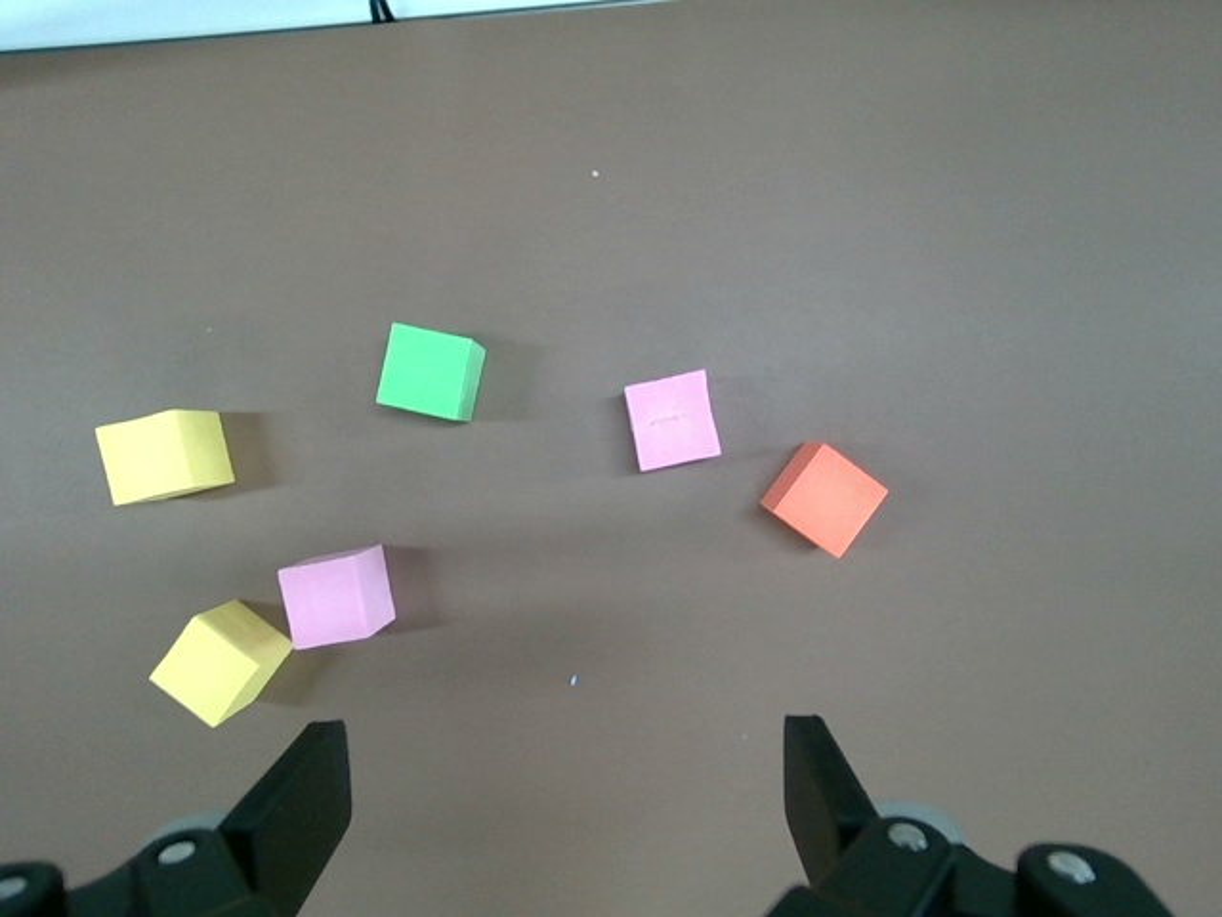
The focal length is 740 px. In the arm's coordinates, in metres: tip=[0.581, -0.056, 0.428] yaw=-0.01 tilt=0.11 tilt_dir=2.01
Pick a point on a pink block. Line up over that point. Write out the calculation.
Pink block: at (669, 409)
Going straight down, the gripper lands at: (623, 525)
Gap right in the image ≈ 0.036 m
Gap up in the image ≈ 0.090 m
Image right, in the arm's axes = (cos(yaw), sin(yaw)) = (cos(-0.01), sin(-0.01)) = (1.000, -0.010)
Image up, in the arm's axes = (-sin(yaw), cos(yaw)) = (0.010, 1.000)
Move = gap right × image right + gap up × image up = 0.036 × (1.000, -0.010) + 0.090 × (0.010, 1.000) = (0.037, 0.090) m
New position = tip + move = (0.581, -0.056) + (0.037, 0.090) = (0.618, 0.034) m
Distance to move = √(0.037² + 0.090²) = 0.097 m
Lined up before the move (within 0.02 m)? 0.097 ≥ 0.02, so no
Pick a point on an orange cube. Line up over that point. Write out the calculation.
Orange cube: at (825, 497)
Going straight down, the gripper lands at: (623, 525)
Gap right in the image ≈ 0.148 m
Gap up in the image ≈ 0.025 m
Image right, in the arm's axes = (cos(yaw), sin(yaw)) = (cos(-0.01), sin(-0.01)) = (1.000, -0.010)
Image up, in the arm's axes = (-sin(yaw), cos(yaw)) = (0.010, 1.000)
Move = gap right × image right + gap up × image up = 0.148 × (1.000, -0.010) + 0.025 × (0.010, 1.000) = (0.148, 0.024) m
New position = tip + move = (0.581, -0.056) + (0.148, 0.024) = (0.729, -0.032) m
Distance to move = √(0.148² + 0.024²) = 0.150 m
Lined up before the move (within 0.02 m)? 0.150 ≥ 0.02, so no
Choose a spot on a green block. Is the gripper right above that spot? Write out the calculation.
Green block: at (430, 371)
Going straight down, the gripper lands at: (623, 525)
Gap right in the image ≈ -0.136 m
Gap up in the image ≈ 0.120 m
Image right, in the arm's axes = (cos(yaw), sin(yaw)) = (cos(-0.01), sin(-0.01)) = (1.000, -0.010)
Image up, in the arm's axes = (-sin(yaw), cos(yaw)) = (0.010, 1.000)
Move = gap right × image right + gap up × image up = -0.136 × (1.000, -0.010) + 0.120 × (0.010, 1.000) = (-0.135, 0.121) m
New position = tip + move = (0.581, -0.056) + (-0.135, 0.121) = (0.446, 0.065) m
Distance to move = √((-0.135)² + 0.121²) = 0.181 m
Lined up (within 0.02 m)? 0.181 ≥ 0.02, so no
